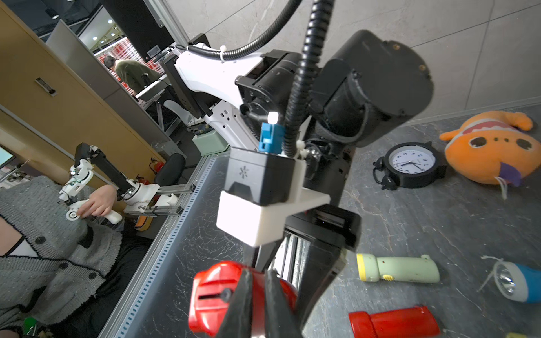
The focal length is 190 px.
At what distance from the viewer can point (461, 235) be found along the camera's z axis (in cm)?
35.1

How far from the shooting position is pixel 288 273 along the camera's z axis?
17.83 inches

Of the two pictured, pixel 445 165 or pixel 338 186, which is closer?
pixel 338 186

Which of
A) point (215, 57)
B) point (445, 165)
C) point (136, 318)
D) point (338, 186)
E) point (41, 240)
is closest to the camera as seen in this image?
point (338, 186)

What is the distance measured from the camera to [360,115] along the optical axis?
13.0 cm

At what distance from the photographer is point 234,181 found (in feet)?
0.347

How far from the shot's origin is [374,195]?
1.537ft

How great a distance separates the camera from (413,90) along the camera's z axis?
0.409ft

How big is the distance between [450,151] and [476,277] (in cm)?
21.4

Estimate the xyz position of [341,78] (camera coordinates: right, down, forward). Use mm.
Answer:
(57, -60, 133)

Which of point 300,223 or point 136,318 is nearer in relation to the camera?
point 300,223

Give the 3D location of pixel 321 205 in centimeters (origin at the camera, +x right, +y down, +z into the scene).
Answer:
(5.1, 2.8, 15.8)

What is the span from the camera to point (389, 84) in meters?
0.124

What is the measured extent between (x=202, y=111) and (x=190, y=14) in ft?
1.299

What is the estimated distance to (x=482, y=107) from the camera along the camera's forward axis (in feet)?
1.743

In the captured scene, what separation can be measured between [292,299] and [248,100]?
0.189 meters

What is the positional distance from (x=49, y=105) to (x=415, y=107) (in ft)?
8.267

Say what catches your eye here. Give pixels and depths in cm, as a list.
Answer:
- black alarm clock (410, 165): 44.1 cm
